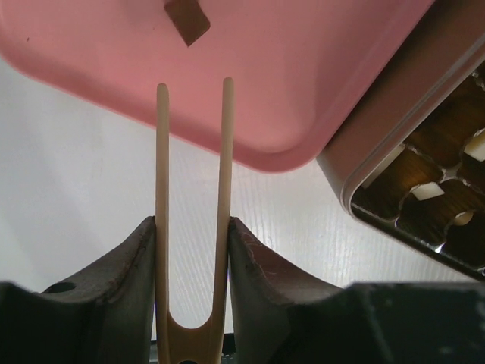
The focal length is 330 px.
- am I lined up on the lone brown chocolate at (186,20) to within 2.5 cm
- No
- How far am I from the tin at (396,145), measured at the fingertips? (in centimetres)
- 11.0 cm
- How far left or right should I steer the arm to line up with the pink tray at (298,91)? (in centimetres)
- Right: 6.7 cm
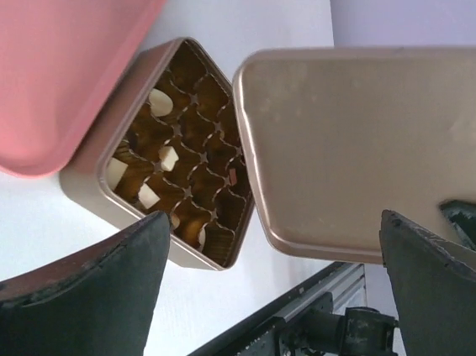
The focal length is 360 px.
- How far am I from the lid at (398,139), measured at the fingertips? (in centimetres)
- 10.4 cm
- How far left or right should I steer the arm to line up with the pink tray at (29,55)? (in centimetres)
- Left: 19.4 cm
